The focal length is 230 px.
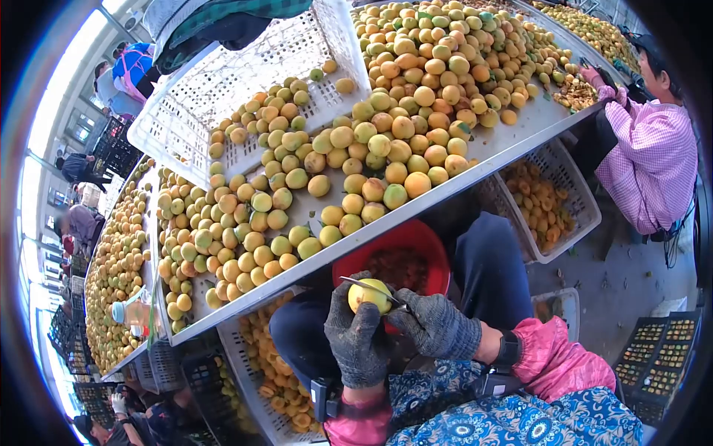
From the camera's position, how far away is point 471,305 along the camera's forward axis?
0.349m

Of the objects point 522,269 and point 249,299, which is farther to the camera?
point 249,299

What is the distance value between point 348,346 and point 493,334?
0.188 meters

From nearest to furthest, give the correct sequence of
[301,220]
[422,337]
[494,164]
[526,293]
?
[422,337]
[526,293]
[494,164]
[301,220]

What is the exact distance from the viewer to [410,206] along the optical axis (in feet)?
1.284

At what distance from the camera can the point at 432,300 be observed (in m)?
0.246

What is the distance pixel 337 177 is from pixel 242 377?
720 millimetres

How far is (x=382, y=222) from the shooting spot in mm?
394

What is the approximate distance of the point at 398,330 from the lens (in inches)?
9.47

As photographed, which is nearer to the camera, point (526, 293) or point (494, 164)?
point (526, 293)

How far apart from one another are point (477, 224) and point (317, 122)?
45.0 centimetres

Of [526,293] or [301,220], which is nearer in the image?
[526,293]

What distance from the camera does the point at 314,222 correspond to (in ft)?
1.592

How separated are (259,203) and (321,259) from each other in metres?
0.201

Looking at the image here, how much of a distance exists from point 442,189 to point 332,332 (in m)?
0.299

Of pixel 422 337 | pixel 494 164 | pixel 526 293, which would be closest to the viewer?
pixel 422 337

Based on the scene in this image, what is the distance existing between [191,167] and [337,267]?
0.499 meters

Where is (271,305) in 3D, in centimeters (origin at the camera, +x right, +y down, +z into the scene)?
(-30.3, 21.8, 67.3)

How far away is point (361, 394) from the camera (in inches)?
9.74

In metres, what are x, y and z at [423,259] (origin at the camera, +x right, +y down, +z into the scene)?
(0.196, 0.075, 0.754)

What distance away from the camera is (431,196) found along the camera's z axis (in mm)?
391

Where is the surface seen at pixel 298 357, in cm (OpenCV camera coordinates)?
(-11.3, 20.5, 34.2)

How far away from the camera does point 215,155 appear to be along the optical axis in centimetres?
56.4
